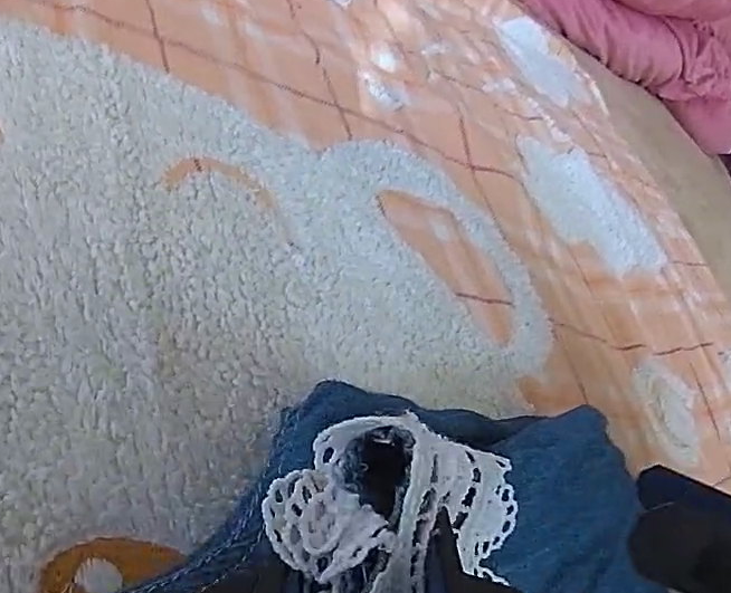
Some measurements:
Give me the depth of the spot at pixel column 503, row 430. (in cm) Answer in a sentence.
The distance between the lens and the spot at pixel column 503, row 430 is 18.7 centimetres.

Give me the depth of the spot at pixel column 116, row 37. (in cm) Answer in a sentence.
The distance between the lens and the spot at pixel column 116, row 37 is 20.3 centimetres.

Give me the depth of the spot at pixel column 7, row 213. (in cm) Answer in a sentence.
The distance between the lens and the spot at pixel column 7, row 213 is 14.4 centimetres.

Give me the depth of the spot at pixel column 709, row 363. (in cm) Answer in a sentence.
The distance between the lens and the spot at pixel column 709, row 363 is 39.8 centimetres.

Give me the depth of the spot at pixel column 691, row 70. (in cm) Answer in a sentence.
The distance between the lens and the spot at pixel column 691, row 70 is 90.4 centimetres.

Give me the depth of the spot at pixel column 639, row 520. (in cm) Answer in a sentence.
The distance between the lens and the spot at pixel column 639, row 520 is 14.7 centimetres.

